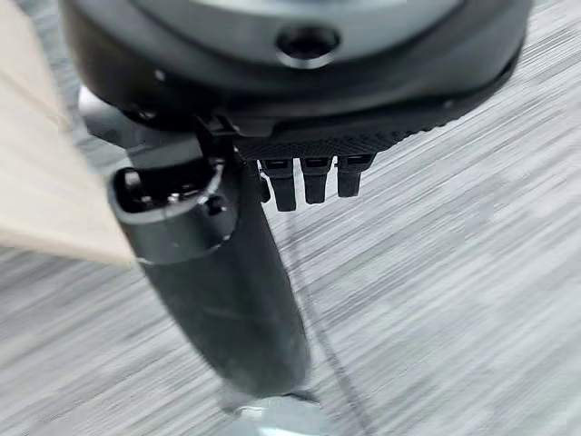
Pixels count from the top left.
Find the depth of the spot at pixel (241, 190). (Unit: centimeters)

The depth is 6.5 centimeters.

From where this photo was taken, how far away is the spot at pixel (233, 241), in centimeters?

6.5 centimeters.

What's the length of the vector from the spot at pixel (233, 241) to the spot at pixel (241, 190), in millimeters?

Approximately 12 millimeters.

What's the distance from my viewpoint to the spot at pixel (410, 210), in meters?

Close to 0.659 meters.

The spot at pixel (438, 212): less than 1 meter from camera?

yes

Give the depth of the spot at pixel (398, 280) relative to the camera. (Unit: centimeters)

Roughly 60.9 centimeters.

